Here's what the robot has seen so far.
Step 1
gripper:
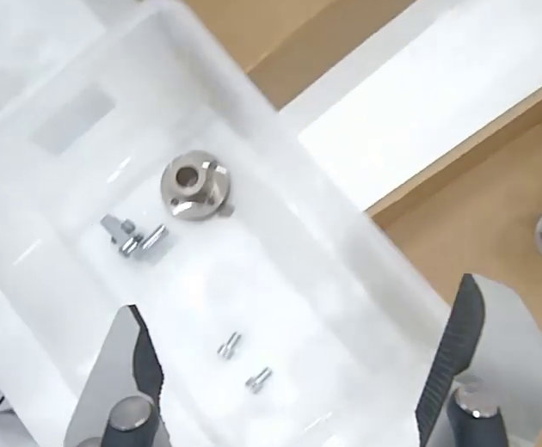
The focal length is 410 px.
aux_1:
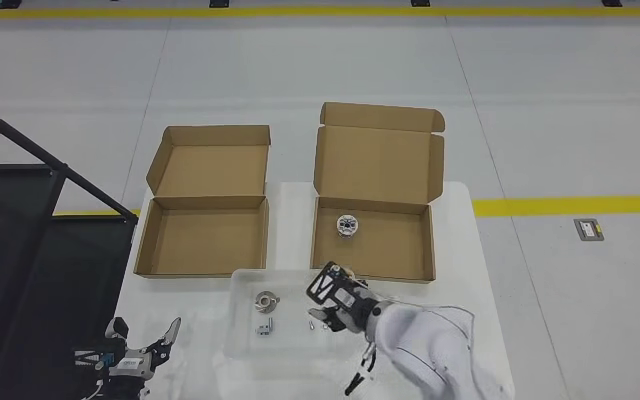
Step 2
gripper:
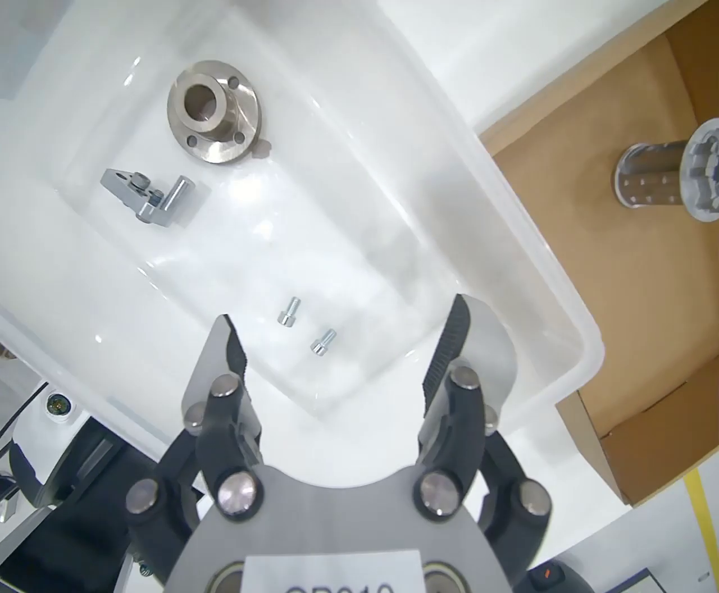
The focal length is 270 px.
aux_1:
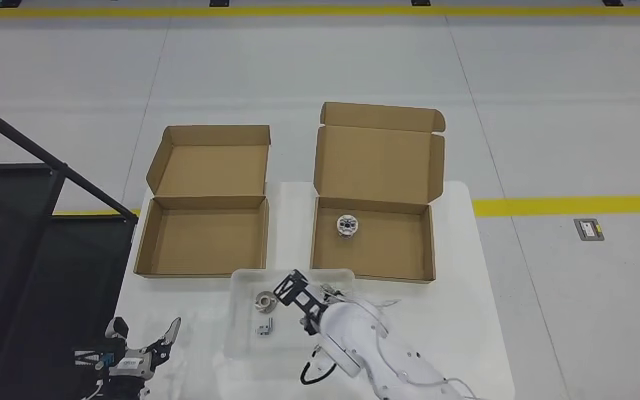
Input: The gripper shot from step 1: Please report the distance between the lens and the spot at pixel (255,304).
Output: Roughly 32.7 centimetres.
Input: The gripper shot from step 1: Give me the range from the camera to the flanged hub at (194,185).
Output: Roughly 34.9 centimetres.
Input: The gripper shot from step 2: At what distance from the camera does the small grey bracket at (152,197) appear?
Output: Roughly 17.3 centimetres.
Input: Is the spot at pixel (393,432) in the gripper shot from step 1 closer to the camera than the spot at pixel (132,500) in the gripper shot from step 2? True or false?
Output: False.
